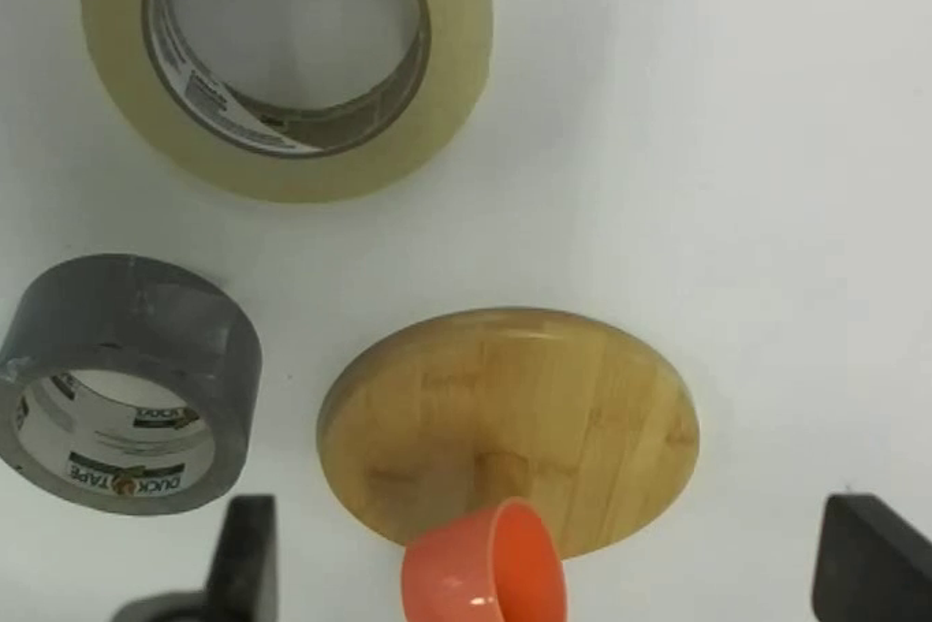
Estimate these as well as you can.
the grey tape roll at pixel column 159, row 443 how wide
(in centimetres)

9.5 centimetres or so.

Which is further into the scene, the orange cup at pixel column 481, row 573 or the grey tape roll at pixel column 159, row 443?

The grey tape roll is more distant.

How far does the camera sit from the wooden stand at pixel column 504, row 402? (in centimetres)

Around 39.6 centimetres.

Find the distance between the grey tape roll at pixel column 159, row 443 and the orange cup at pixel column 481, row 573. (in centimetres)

I get 16.3 centimetres.

